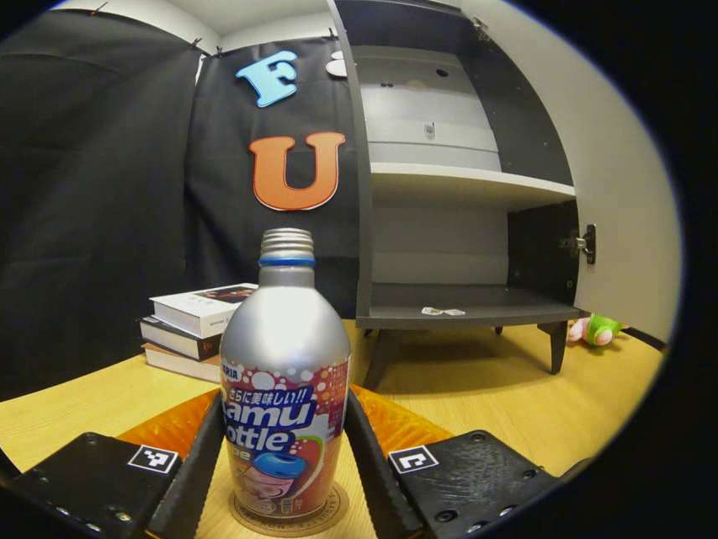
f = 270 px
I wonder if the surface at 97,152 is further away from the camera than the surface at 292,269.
yes
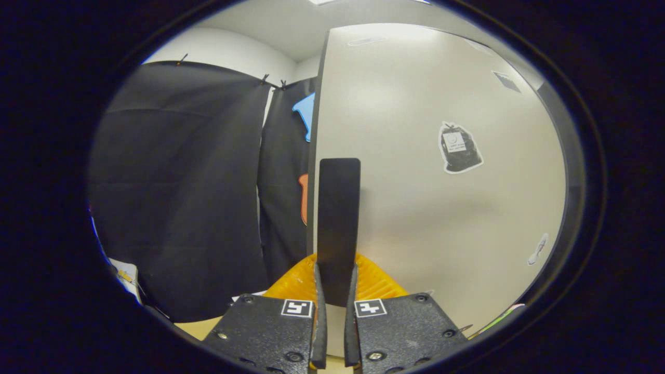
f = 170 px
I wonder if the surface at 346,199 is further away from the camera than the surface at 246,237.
no
